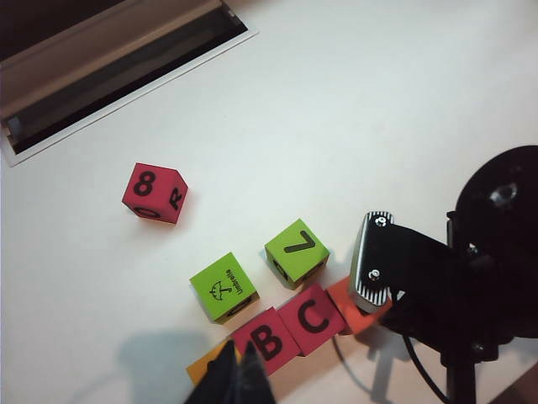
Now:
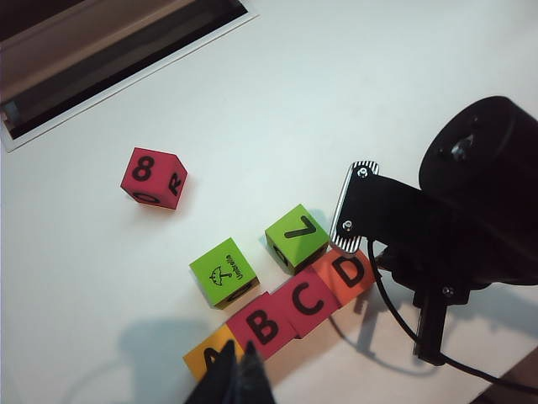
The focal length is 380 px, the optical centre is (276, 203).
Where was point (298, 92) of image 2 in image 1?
[297, 107]
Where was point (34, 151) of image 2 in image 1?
[37, 165]
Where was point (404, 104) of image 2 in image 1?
[402, 120]
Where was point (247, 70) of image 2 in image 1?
[247, 86]
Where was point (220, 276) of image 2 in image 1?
[220, 291]
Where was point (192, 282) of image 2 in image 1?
[193, 296]
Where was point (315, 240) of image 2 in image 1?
[315, 254]
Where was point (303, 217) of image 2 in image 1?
[302, 232]
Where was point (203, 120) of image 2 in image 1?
[203, 135]
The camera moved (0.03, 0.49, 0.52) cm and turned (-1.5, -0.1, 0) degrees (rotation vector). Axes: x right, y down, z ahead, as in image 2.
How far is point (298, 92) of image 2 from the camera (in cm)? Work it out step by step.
Match in image 1: (297, 107)
Lens distortion: small
Corrected for the turn = (297, 107) rotated by (1.5, 0.1, 0) degrees = (298, 96)
Shift in y = 96 − 92 = 4 px, too small to triangulate
Depth by eye ≈ 52.0 cm
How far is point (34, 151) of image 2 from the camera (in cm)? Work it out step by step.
Match in image 1: (37, 165)
Lens distortion: small
Corrected for the turn = (37, 165) rotated by (1.5, 0.1, 0) degrees = (37, 155)
Shift in y = 155 − 151 = 4 px, too small to triangulate
Depth by eye ≈ 50.7 cm
